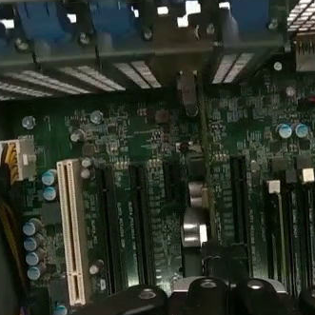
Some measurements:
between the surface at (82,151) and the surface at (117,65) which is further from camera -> surface at (82,151)
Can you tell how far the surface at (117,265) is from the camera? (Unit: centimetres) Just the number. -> 23.7
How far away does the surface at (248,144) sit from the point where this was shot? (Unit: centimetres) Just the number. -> 22.6
